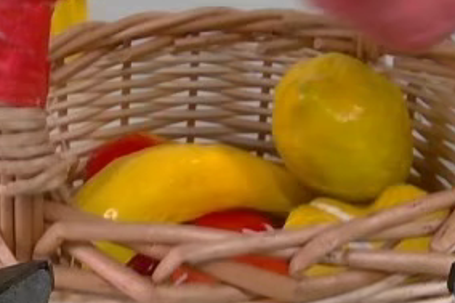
**What's the actual width across the yellow lemon seen at column 343, row 125? Answer in a sentence.**
The true width of the yellow lemon seen at column 343, row 125 is 5.3 centimetres.

**depth from camera for the yellow lemon seen at column 343, row 125
Answer in a sentence.**
Measured from the camera, the yellow lemon seen at column 343, row 125 is 23.5 centimetres away.

